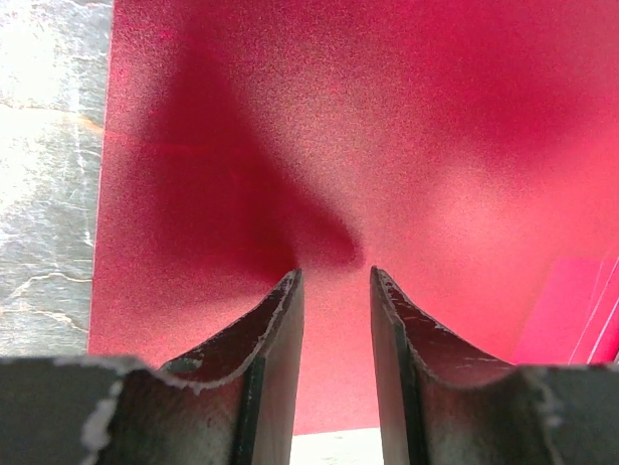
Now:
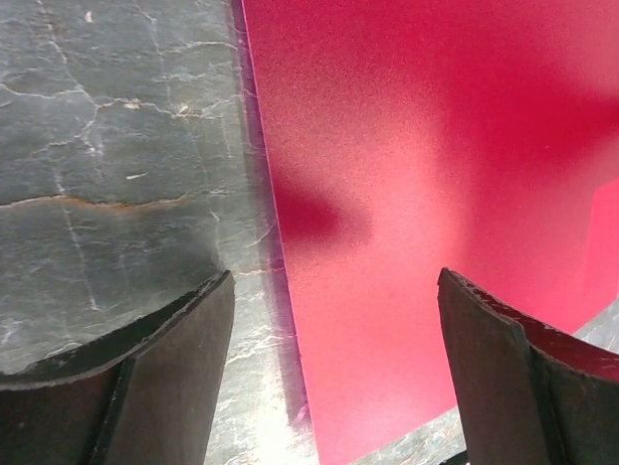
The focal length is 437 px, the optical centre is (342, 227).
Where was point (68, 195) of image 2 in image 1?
[83, 115]
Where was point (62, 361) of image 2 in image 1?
on the gripper
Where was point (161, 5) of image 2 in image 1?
out of view
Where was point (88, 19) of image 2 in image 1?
out of view
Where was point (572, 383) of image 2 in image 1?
on the gripper
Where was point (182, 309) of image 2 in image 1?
on the gripper
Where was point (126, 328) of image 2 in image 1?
on the gripper
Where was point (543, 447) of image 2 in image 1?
on the gripper
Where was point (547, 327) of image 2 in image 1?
on the gripper
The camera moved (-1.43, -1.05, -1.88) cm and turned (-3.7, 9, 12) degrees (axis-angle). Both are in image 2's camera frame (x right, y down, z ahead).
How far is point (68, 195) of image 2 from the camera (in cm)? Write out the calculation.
Same point in image 1: (83, 115)
Lens distortion: small
Without the rotation = (83, 115) rotated by (3.7, -9, -12) degrees = (-50, 141)
Disparity in x = -50 − 68 = -118 px
Pixels from centre = -50 − 342 = -392 px
Depth = (focal length × move right − pixels from centre × move ahead) / disparity = (437 × (-1.43) − (-392) × (-1.88)) / (-118) = (-624.91 − 736.96) / (-118) = -1361.87 / (-118) = 11.5 cm
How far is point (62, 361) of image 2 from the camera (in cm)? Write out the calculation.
Same point in image 1: it moves with the camera, so can't triangulate
Estimated depth ≈ 7.7 cm
